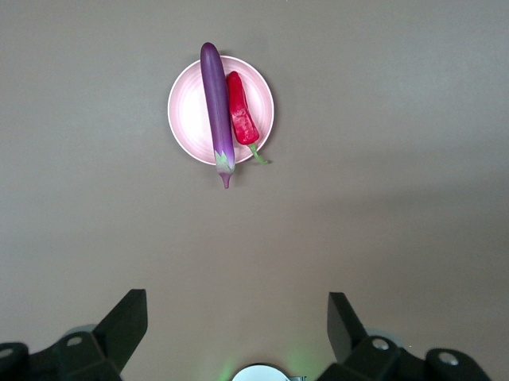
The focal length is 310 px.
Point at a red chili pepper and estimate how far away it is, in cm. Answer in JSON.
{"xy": [244, 128], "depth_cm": 54.8}
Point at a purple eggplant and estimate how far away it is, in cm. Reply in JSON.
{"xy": [212, 71], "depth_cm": 51.9}
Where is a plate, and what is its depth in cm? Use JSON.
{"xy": [188, 117], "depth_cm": 59.1}
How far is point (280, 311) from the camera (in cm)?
68.0
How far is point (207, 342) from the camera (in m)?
0.706
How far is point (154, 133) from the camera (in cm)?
61.0
